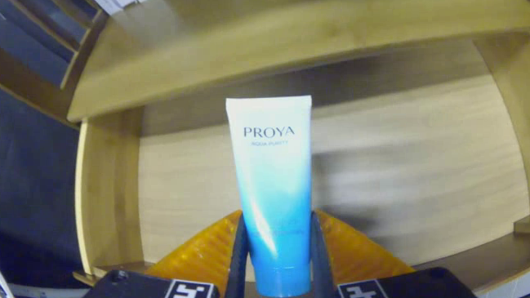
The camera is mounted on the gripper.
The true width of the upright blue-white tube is 3.4 cm.
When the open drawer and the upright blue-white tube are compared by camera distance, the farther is the open drawer.
